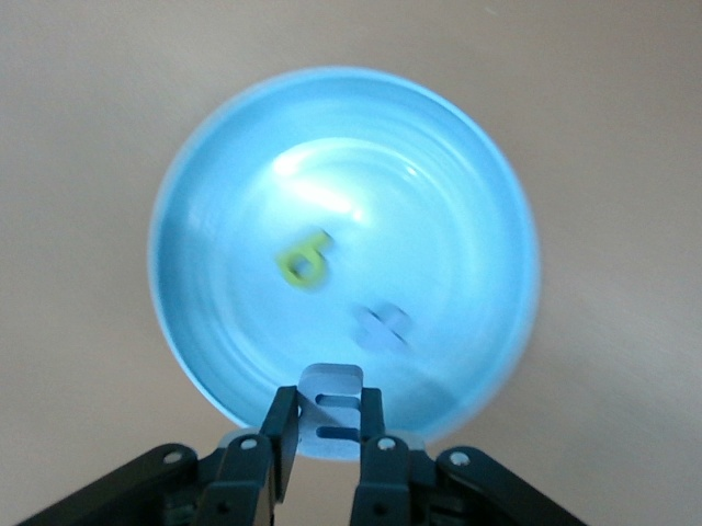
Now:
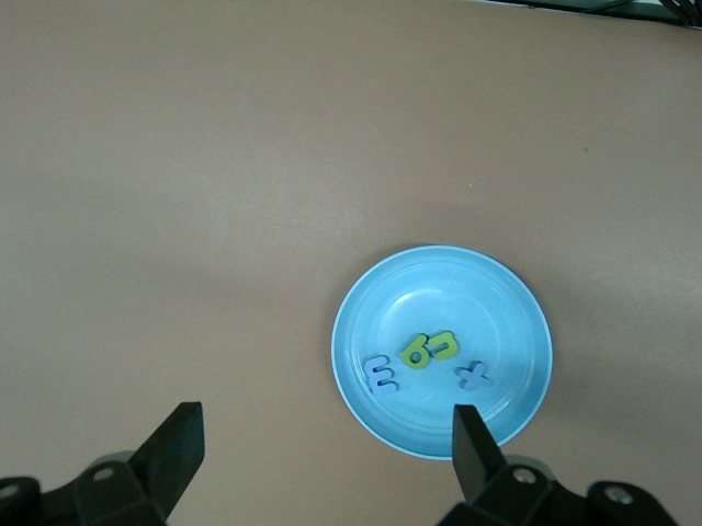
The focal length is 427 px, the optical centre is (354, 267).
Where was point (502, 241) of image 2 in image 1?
[509, 124]
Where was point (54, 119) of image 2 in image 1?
out of view
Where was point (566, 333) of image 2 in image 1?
[554, 310]
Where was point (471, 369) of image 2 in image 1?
[381, 317]
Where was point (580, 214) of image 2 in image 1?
[654, 120]
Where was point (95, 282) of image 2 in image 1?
out of view
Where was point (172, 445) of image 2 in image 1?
on the gripper
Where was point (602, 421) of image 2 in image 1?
[556, 465]
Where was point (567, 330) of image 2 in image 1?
[557, 305]
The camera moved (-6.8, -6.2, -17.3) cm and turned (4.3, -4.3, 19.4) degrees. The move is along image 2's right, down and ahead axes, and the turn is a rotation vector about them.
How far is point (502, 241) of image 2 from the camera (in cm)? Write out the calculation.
In image 1: (509, 124)
Lens distortion: small
Without the rotation = (509, 124) rotated by (-4.3, 4.3, -19.4) degrees = (489, 107)
Shift in y = 107 − 241 = -134 px
Pixels from centre = 107 − 267 = -160 px
Depth = (focal length × move down − pixels from centre × move ahead) ÷ shift = (427 × (-6.2) − (-160) × (-17.3)) ÷ (-134) = (-2647.4 − 2768) ÷ (-134) = -5415.4 ÷ (-134) = 40.4 cm
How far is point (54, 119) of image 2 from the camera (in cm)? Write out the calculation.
In image 1: out of view, so can't triangulate
Estimated depth ≈ 47.8 cm
